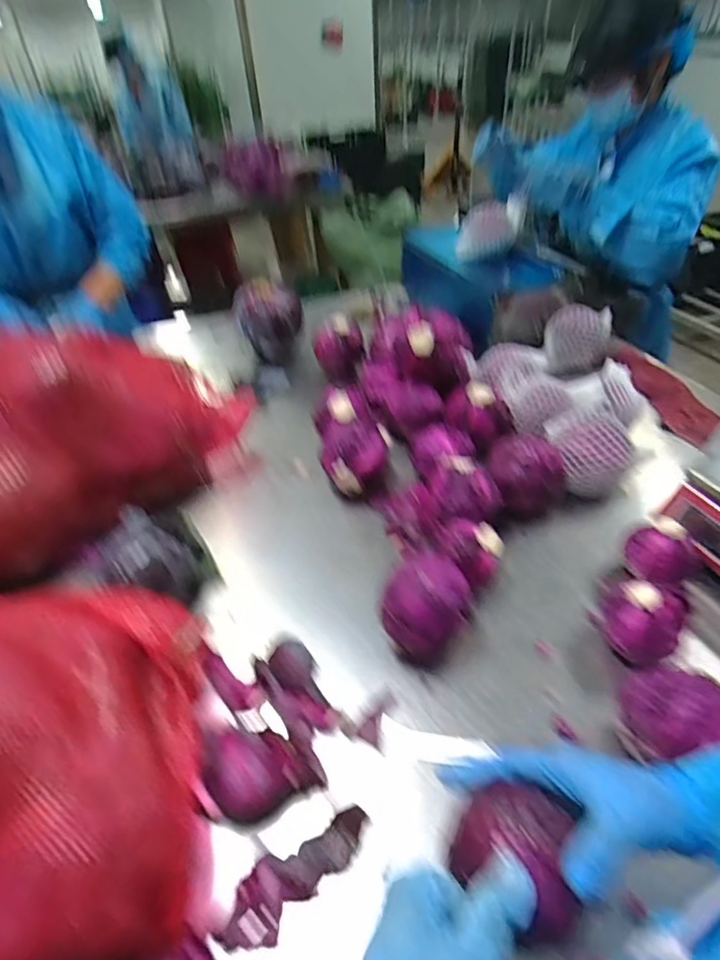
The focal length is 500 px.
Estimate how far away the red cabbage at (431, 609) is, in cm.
61.2
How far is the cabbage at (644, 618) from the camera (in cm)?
60.5
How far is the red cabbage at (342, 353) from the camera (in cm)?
112.2
